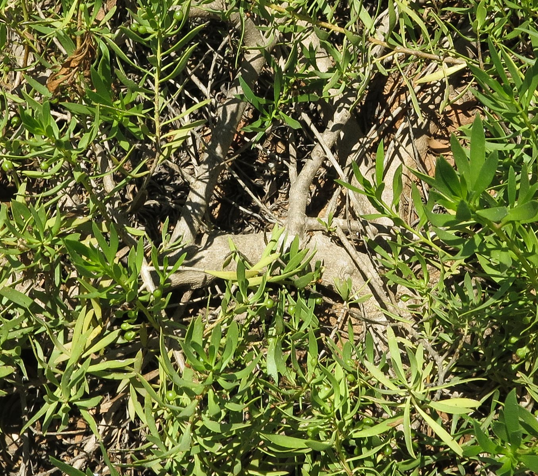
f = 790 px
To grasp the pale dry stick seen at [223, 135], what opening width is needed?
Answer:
Roughly 0.016 m.
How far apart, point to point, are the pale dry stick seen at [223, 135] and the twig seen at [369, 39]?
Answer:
Roughly 0.137 m.
